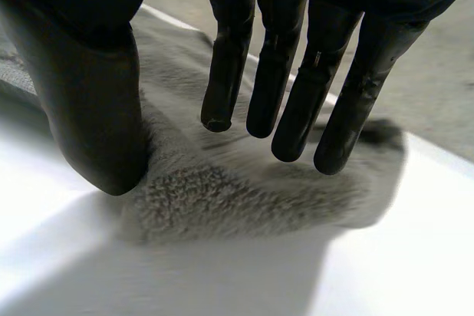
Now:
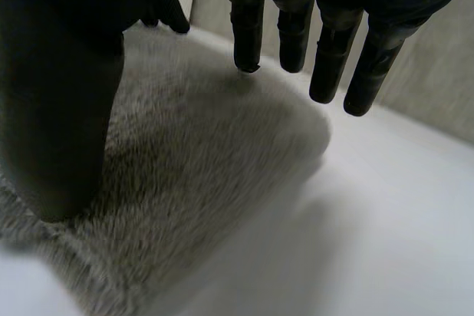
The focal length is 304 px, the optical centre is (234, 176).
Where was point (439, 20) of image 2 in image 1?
out of view
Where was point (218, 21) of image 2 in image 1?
out of view
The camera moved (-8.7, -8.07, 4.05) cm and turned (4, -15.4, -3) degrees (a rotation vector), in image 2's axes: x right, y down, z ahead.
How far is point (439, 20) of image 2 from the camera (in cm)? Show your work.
In image 1: out of view, so can't triangulate
Estimated depth: about 49.2 cm
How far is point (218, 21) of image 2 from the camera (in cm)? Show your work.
In image 1: out of view, so can't triangulate
Estimated depth: about 79.6 cm
